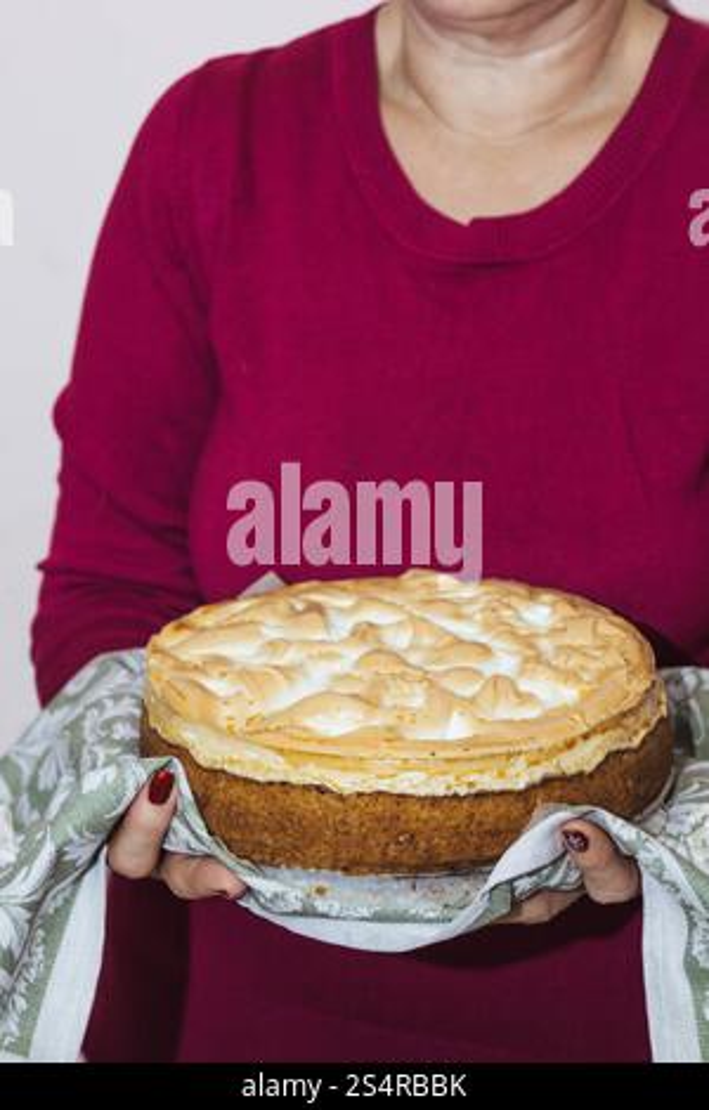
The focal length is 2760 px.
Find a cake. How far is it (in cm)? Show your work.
Position in the image: (402, 716)
Opposite edges: (142, 726), (662, 712)
Span in pixels = √((662 − 142)² + (726 − 712)²) = 520 px
Actual span ≈ 25.5 cm
Depth = focal length × actual span ÷ span in pixels = 2760 × 25.5 ÷ 520 = 135.3 cm
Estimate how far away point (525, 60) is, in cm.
165.1
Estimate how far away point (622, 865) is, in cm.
135.5
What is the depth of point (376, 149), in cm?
167.2
